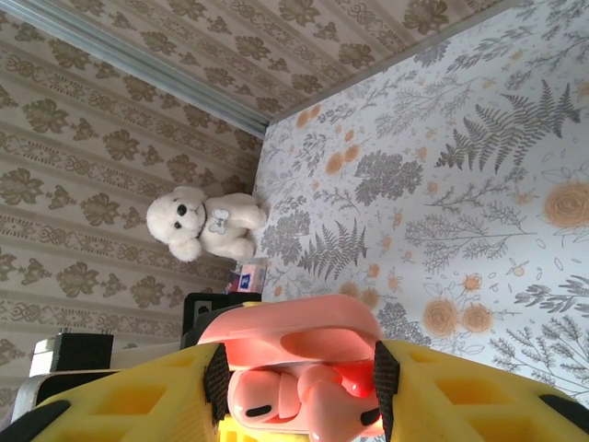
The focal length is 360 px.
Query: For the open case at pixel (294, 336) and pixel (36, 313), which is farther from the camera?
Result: Given the open case at pixel (294, 336) and pixel (36, 313), the farther one from the lens is pixel (36, 313).
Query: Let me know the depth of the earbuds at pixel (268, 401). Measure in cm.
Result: The earbuds at pixel (268, 401) lie at roughly 10.5 cm from the camera.
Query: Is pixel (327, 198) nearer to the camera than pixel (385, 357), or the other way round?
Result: Measured from the camera, the closer of pixel (385, 357) and pixel (327, 198) is pixel (385, 357).
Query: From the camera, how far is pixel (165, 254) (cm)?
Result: The distance between the lens and pixel (165, 254) is 78.5 cm.
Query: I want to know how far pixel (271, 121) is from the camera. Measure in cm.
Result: Pixel (271, 121) sits 91.9 cm from the camera.
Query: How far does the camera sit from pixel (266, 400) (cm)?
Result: Judging by eye, pixel (266, 400) is 10.5 cm from the camera.
